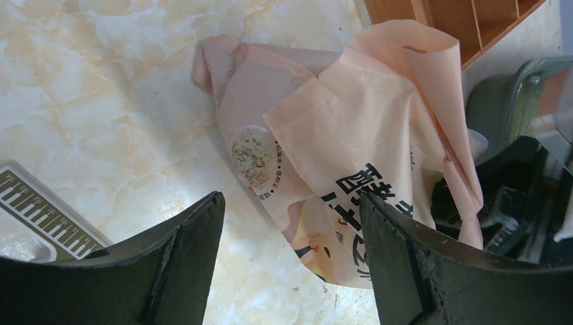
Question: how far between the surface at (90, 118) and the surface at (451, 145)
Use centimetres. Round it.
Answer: 21 cm.

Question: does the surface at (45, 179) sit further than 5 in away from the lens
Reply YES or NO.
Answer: YES.

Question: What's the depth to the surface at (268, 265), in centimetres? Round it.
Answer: 27 cm.

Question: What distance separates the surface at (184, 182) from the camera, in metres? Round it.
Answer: 0.22 m.

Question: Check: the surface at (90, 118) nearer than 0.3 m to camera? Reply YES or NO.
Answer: YES.

